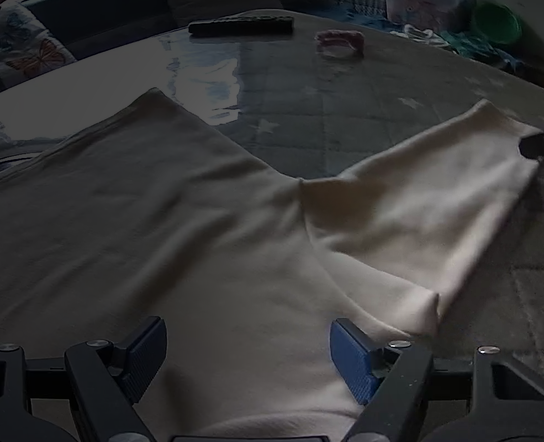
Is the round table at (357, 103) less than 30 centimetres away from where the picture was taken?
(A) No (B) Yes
A
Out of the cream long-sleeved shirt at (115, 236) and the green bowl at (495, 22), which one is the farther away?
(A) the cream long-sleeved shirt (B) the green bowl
B
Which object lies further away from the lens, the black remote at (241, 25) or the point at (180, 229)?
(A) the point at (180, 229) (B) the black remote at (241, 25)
B
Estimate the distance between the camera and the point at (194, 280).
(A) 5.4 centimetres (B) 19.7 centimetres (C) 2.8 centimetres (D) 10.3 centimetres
B
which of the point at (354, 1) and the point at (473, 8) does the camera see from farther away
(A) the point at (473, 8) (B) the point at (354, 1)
B
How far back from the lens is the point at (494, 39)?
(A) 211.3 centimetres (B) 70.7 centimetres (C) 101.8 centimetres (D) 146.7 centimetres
D
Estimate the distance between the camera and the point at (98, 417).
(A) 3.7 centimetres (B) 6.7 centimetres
B
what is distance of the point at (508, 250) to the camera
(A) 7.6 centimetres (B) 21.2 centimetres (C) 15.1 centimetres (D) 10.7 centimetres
B
